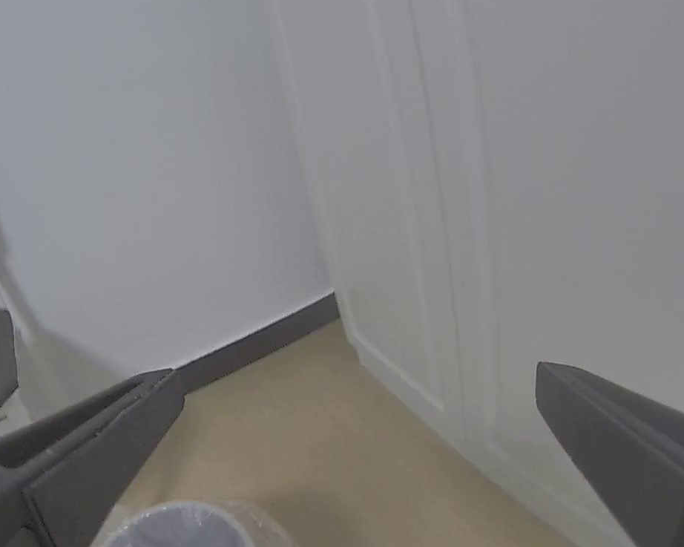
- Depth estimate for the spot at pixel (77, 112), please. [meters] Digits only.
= 0.660
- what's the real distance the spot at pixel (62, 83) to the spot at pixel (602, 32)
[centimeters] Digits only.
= 90.3
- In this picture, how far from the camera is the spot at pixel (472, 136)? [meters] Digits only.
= 0.334
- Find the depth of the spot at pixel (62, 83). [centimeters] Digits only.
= 62.2
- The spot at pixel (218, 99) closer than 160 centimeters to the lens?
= yes
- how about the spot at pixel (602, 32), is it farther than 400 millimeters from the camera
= no
